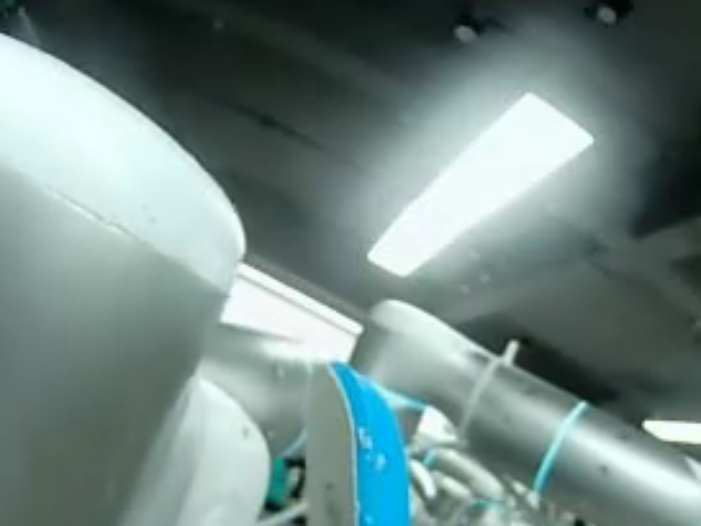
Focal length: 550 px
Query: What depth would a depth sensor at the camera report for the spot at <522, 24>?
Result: approx. 208 centimeters
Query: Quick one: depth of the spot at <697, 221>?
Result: approx. 212 centimeters
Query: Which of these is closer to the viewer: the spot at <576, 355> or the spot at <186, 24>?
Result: the spot at <186, 24>
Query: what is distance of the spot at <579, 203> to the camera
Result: approx. 278 centimeters
